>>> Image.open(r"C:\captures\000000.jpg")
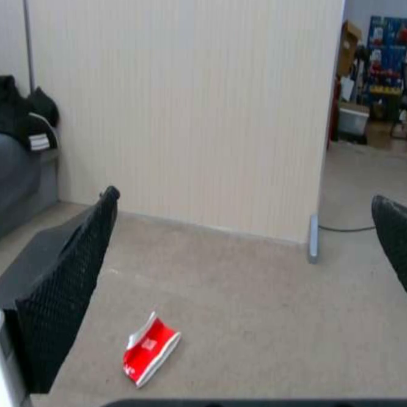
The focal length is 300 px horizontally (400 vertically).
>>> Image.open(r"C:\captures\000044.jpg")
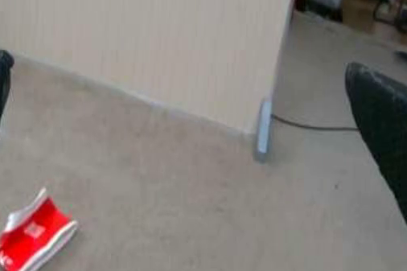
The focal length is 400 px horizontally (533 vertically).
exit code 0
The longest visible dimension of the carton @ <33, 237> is 5.5 inches.
